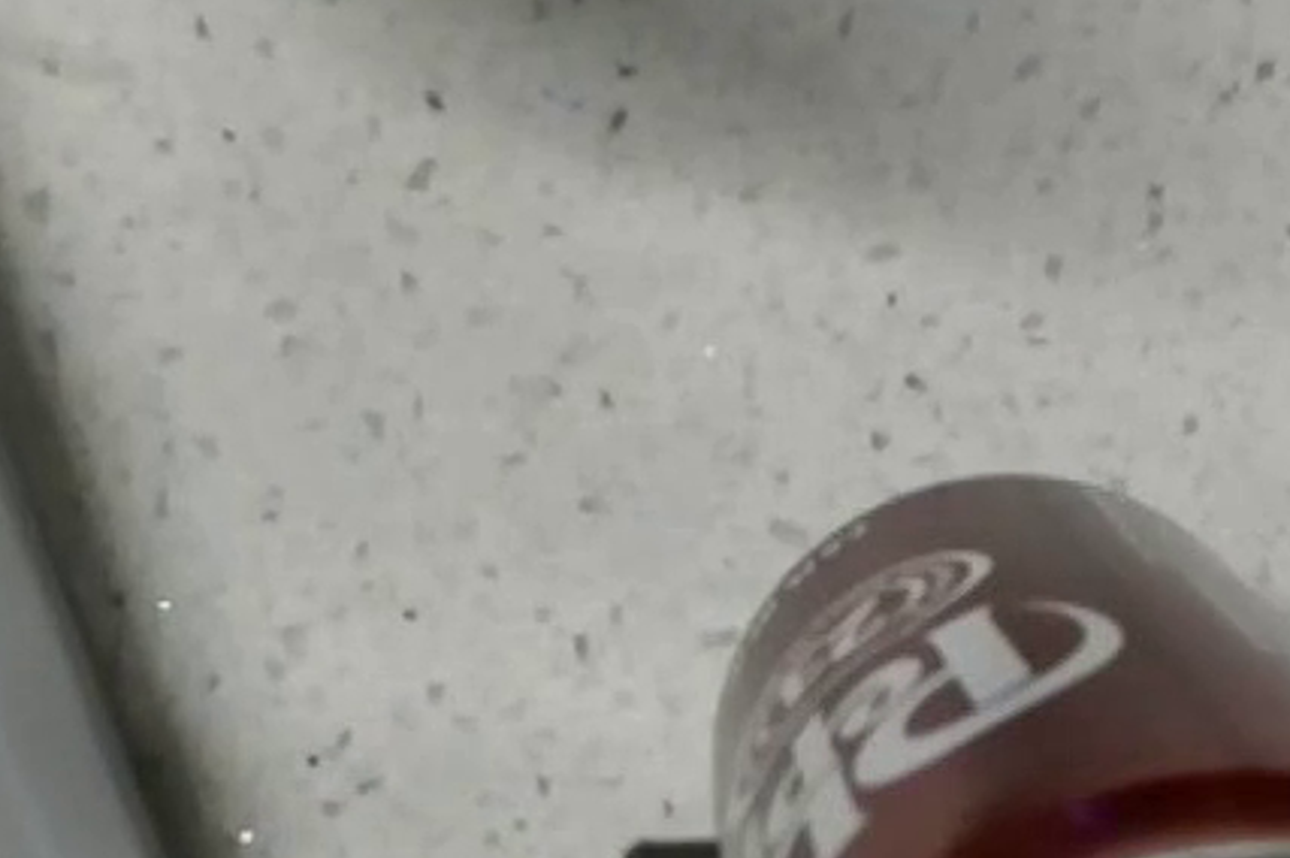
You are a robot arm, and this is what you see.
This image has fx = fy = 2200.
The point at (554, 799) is 0.0 cm above the countertop.
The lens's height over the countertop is 23.3 cm.
